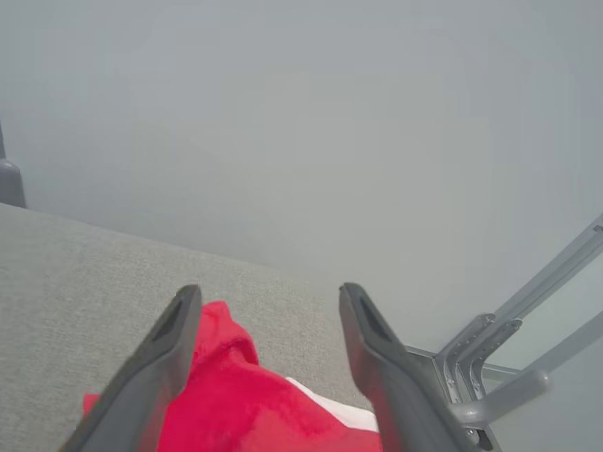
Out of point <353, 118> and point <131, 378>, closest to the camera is point <131, 378>.
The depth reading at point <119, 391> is 2.4 in.
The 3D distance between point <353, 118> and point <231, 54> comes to 7.6 in.
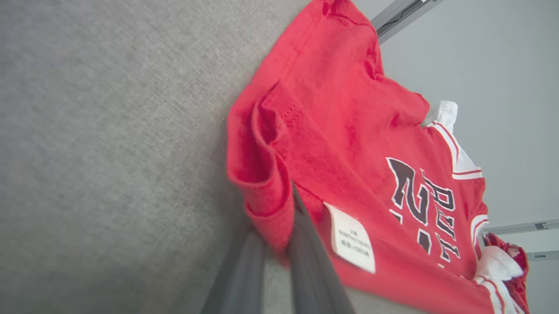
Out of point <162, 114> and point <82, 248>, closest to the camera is point <82, 248>.
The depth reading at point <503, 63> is 20.2 in.
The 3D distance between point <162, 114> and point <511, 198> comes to 46.4 in.
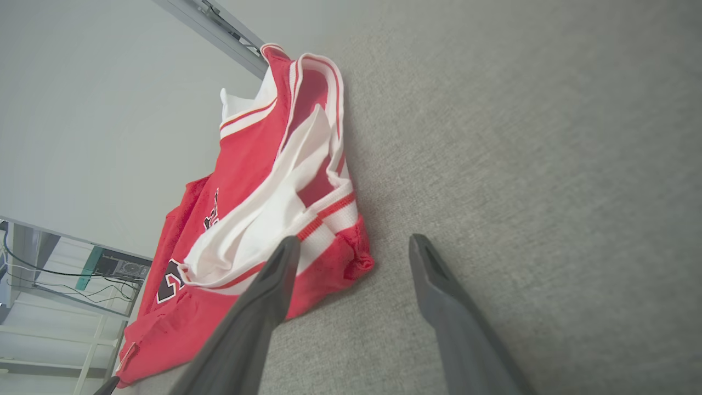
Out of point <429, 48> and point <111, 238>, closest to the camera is point <429, 48>.
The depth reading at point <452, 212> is 3.7 in.
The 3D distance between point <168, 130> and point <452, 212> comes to 32.4 in.
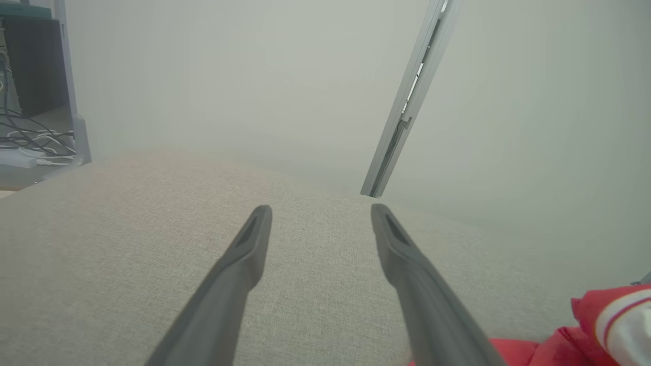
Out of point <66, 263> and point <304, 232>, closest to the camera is point <66, 263>.
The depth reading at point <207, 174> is 16.1 in.
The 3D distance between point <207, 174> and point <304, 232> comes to 7.9 in.
